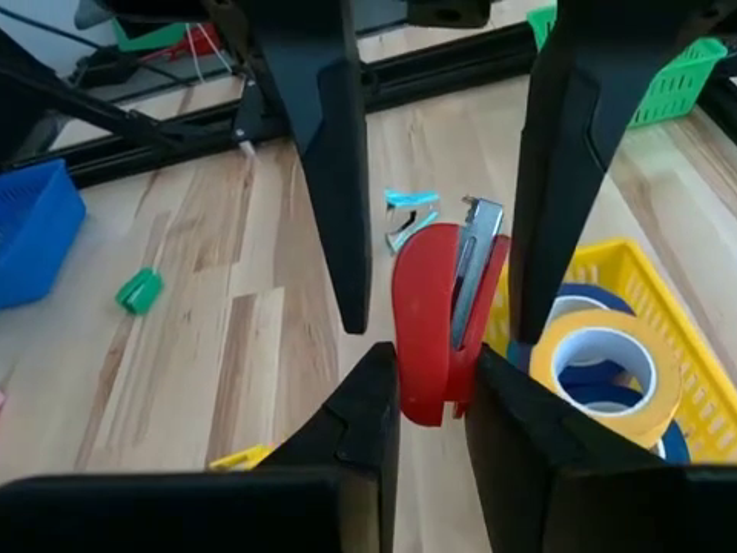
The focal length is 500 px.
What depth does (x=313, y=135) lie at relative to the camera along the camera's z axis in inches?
3.85

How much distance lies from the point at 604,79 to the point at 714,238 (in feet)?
0.969

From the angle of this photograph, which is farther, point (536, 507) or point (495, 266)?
point (495, 266)

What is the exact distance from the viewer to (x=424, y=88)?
52.0cm

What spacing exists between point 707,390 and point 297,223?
1.075 ft

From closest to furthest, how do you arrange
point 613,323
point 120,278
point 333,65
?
point 333,65
point 613,323
point 120,278

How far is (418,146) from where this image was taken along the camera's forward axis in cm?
47.1

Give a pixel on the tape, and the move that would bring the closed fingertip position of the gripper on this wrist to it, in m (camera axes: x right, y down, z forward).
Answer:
[598,366], offset (0.094, 0.023, 0.121)

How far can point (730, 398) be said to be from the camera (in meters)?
0.201

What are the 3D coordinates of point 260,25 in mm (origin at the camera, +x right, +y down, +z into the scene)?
(-20, -47, 94)

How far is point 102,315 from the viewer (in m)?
0.432

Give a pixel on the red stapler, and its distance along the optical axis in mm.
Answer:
(433, 329), 97 mm

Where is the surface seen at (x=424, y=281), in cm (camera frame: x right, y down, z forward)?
(1.1, 0.1, 9.8)

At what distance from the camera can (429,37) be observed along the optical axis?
0.601 metres

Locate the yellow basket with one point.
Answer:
[687,361]

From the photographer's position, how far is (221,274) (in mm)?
427

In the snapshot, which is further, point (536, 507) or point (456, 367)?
point (456, 367)

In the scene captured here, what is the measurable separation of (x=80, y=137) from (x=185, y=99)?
0.149 metres

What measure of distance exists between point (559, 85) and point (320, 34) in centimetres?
4.6

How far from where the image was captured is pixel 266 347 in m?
0.361
